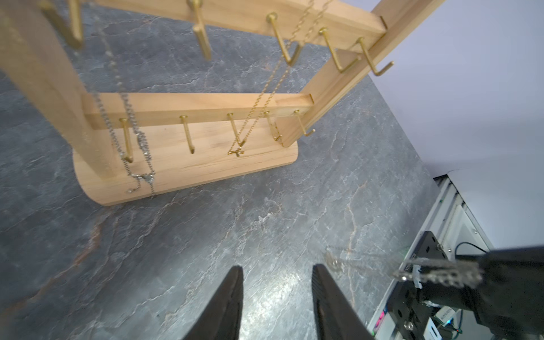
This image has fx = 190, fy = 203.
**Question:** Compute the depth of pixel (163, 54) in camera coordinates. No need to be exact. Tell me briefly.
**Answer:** 262 mm.

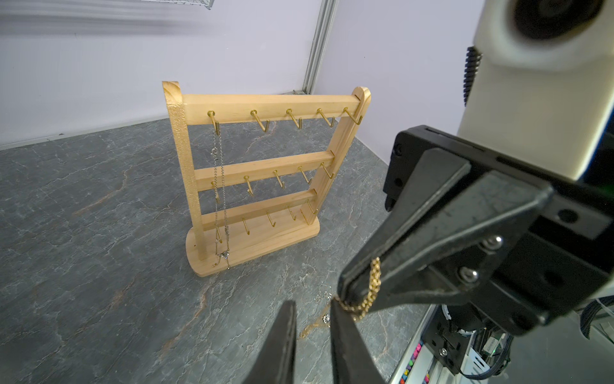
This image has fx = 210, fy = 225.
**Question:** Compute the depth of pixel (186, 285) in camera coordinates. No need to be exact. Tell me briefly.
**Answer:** 342 mm.

